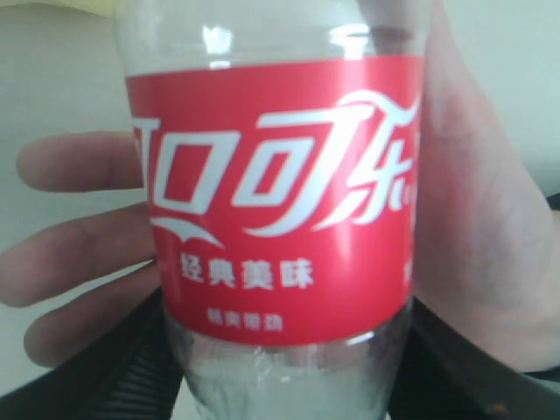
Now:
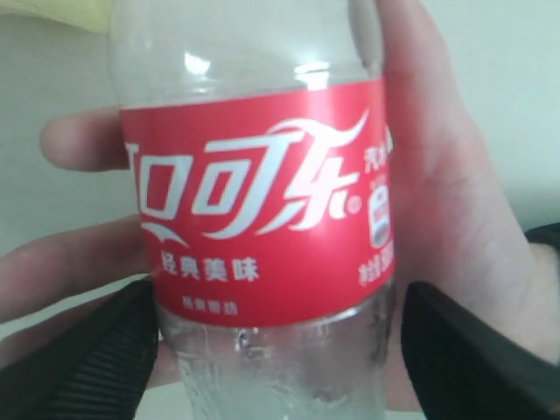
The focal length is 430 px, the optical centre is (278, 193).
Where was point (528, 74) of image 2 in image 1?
[539, 43]
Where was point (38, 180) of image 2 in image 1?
hidden
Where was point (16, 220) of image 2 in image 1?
[39, 204]
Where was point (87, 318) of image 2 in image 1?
on the gripper
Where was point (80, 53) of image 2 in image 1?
[94, 40]
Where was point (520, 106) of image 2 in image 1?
[531, 75]
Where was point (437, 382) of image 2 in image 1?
on the gripper
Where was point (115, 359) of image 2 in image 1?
on the gripper
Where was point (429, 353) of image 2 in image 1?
on the gripper
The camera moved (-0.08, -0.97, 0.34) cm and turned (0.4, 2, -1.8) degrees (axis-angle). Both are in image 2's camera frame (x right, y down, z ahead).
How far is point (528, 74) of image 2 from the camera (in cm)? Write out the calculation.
Same point in image 1: (539, 43)
Lens distortion: small
Without the rotation = (539, 43) rotated by (-0.4, -2, 1.8) degrees = (523, 57)
Disparity in y = 57 - 74 = -17 px
Pixels from centre = 57 - 193 = -136 px
Depth = (focal length × move down - pixels from centre × move ahead) / disparity = (430 × (-0.97) - (-136) × 0.34) / (-17) = (-417.1 - (-46.24)) / (-17) = -370.86 / (-17) = 21.8 cm
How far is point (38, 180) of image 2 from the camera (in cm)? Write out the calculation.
Same point in image 1: hidden, so can't triangulate
Depth by eye ≈ 20.8 cm
